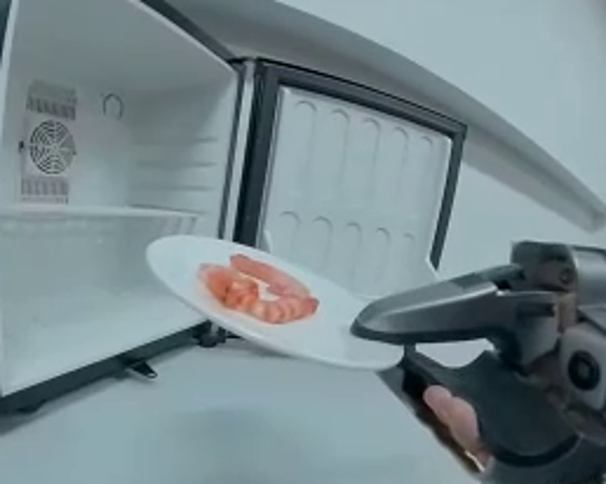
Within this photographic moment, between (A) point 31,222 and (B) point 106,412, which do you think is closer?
(B) point 106,412

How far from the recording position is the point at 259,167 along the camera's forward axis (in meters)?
0.567

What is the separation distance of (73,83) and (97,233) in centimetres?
26.1

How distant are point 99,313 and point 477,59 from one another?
1.319 meters

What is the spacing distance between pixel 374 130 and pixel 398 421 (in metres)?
0.475

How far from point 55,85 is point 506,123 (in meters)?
1.406

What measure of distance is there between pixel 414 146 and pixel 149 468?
25.96 inches

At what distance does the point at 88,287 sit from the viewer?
1.816 ft

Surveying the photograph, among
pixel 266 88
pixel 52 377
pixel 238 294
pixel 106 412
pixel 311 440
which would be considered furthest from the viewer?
pixel 266 88

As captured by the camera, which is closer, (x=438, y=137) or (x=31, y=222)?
(x=31, y=222)

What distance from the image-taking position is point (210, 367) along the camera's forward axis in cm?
51.3

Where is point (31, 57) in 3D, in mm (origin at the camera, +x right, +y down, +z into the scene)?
(-357, -286, 396)

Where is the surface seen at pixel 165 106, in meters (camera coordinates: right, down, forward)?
(-0.229, -0.247, 0.594)

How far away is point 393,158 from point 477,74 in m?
0.758

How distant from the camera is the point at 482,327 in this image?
18.1 cm

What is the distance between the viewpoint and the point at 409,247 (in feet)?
2.294

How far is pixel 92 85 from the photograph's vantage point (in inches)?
20.35

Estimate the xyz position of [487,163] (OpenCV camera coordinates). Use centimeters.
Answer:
(76.1, -33.6, 148.8)

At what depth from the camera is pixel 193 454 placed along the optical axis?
30.9cm

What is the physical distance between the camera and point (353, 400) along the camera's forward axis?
518 mm

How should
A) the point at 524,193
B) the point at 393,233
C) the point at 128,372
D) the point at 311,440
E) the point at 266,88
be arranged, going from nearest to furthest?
1. the point at 311,440
2. the point at 128,372
3. the point at 266,88
4. the point at 393,233
5. the point at 524,193

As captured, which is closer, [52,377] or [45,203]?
[52,377]

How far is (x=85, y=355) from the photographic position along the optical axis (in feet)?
1.101
